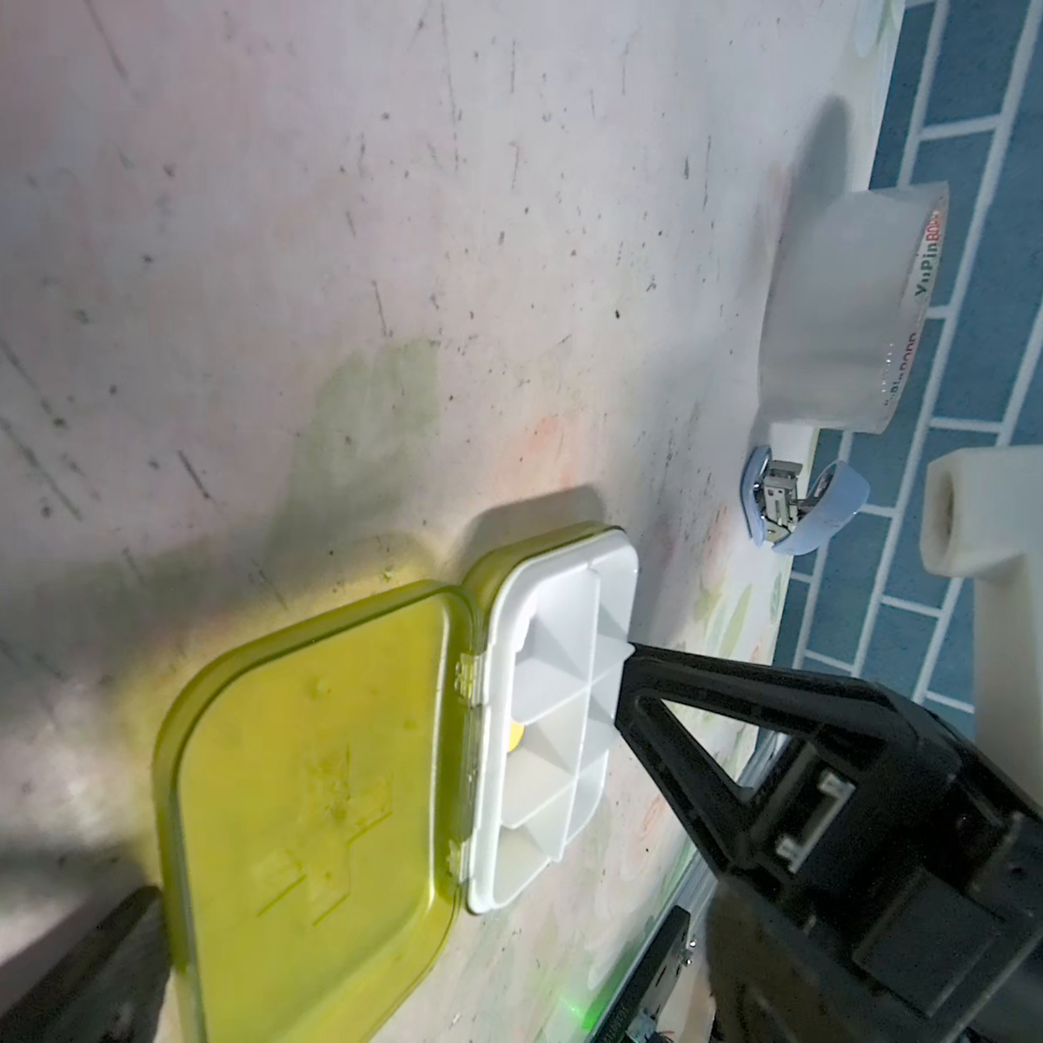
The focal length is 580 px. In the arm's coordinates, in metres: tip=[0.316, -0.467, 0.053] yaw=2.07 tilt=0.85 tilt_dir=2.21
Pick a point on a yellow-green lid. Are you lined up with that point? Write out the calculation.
Yellow-green lid: at (309, 747)
Spot straight below the gripper: (315, 790)
Gap right in the image ≈ -0.001 m
Gap up in the image ≈ 0.009 m
Image right, in the arm's axes = (cos(yaw), sin(yaw)) = (cos(2.07), sin(2.07)) = (-0.479, 0.878)
Image up, in the arm's axes = (-sin(yaw), cos(yaw)) = (-0.878, -0.479)
Move = gap right · image right + gap up · image up = -0.001 · (-0.479, 0.878) + 0.009 · (-0.878, -0.479) = (-0.007, -0.005) m
Target = tip + move = (0.316, -0.467) + (-0.007, -0.005) = (0.309, -0.472) m
Distance to move = √((-0.007)² + (-0.005)²) = 0.009 m
Lined up (within 0.02 m)? 0.009 < 0.02, so yes
